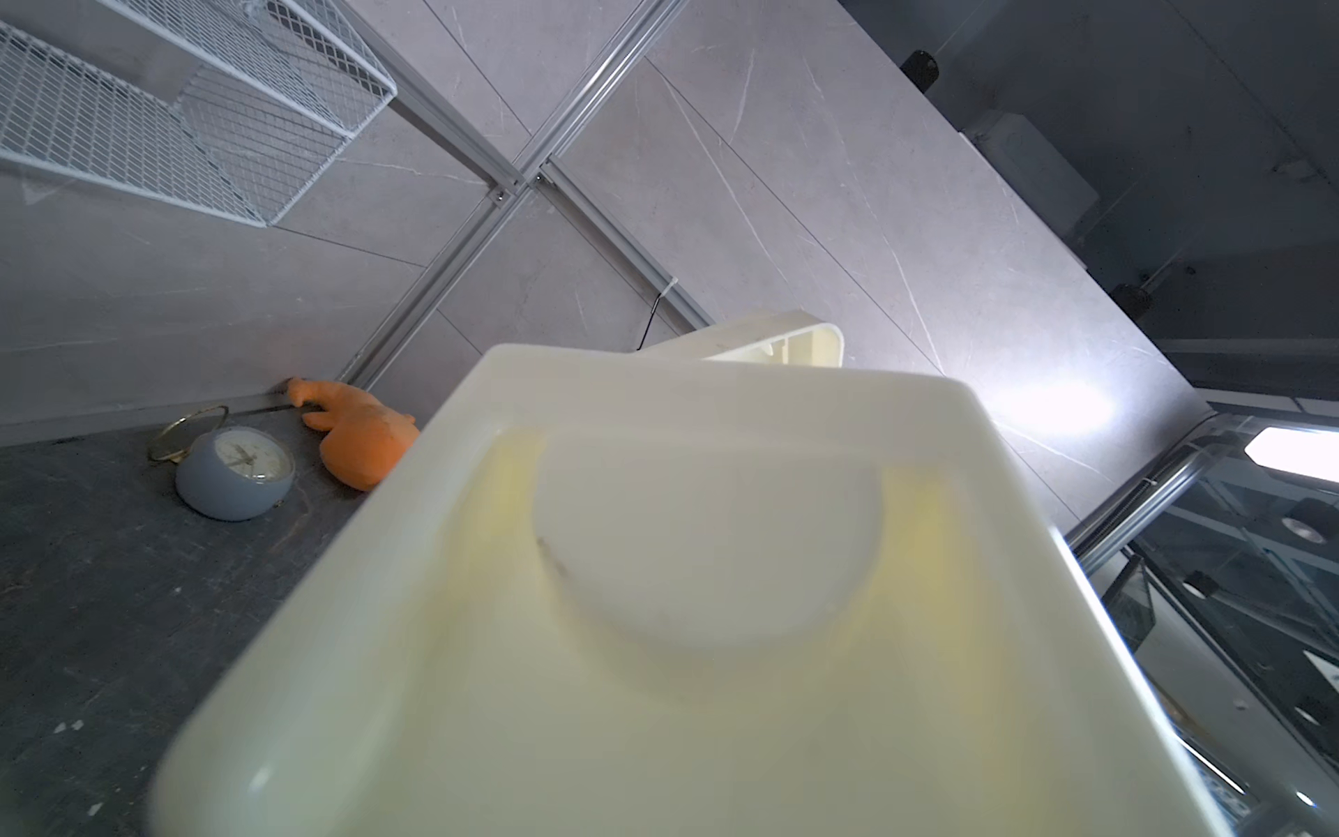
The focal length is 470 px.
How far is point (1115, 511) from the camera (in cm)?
69.8
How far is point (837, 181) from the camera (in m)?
0.712
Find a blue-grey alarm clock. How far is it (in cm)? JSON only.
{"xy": [234, 469], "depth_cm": 44.9}
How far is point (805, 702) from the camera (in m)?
0.073
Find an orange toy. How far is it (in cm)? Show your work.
Position in the image: (374, 434)
Edges: (323, 463), (363, 390)
Apparent span = √((363 − 323)² + (463 − 390)²) = 83 px
Physical span ≈ 11.0 cm
Depth = focal length × physical span ÷ apparent span = 470 × 11.0 ÷ 83 = 62.3 cm
